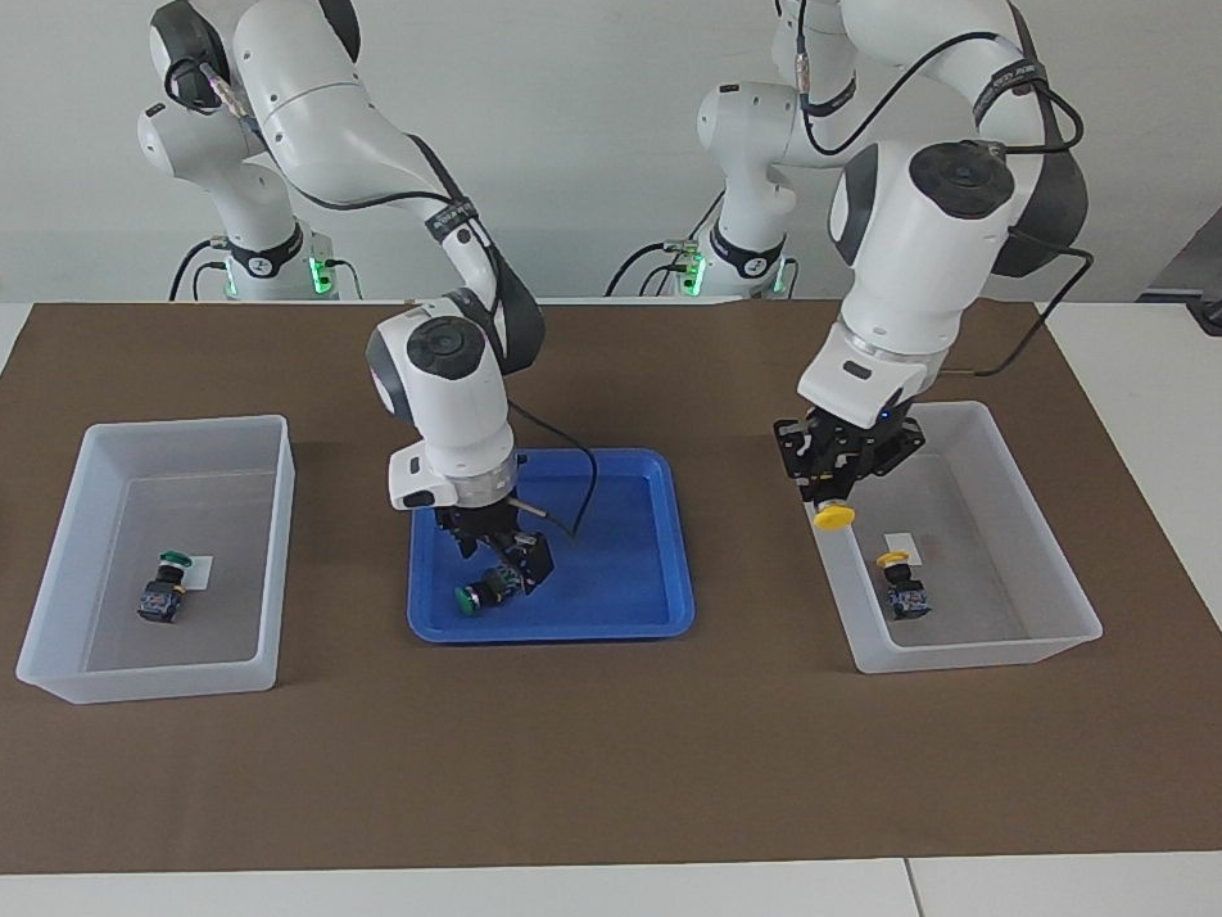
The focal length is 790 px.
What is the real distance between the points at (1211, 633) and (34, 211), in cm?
225.9
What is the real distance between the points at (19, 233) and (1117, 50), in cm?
242.2
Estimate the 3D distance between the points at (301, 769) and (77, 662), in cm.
29.3
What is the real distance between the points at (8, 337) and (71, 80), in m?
0.693
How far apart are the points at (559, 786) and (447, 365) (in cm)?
46.2
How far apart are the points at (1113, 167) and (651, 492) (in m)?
1.627
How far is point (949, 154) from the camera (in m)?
0.539
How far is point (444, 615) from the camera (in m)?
0.932
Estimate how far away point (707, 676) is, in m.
0.898
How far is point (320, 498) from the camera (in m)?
1.025
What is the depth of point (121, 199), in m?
1.786
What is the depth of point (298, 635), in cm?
91.6
